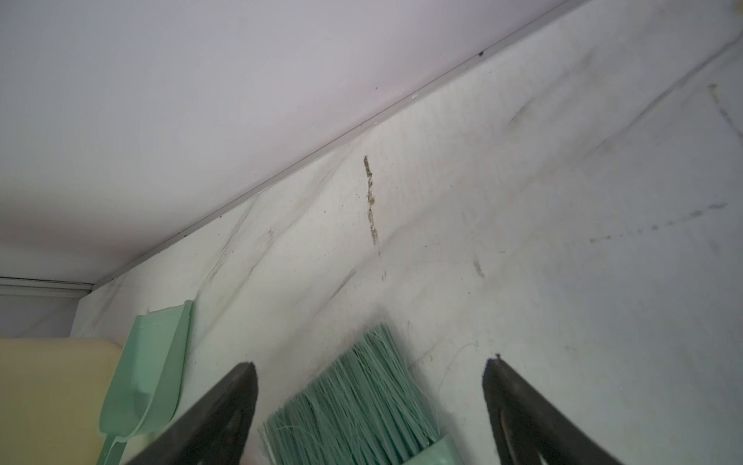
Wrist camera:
In a re-render with exponential distance fog, which would show weaker contrast, the green dustpan at (125,419) or the green brush at (357,419)? -> the green dustpan
Someone told to hand over the right one of the green brush at (357,419) and the green dustpan at (125,419), as seen in this photo, gives the green brush at (357,419). Was that wrong? -> no
To avoid crossing, the arm entering from the image's right edge should take which object, the green brush at (357,419) or the green dustpan at (125,419)? -> the green brush
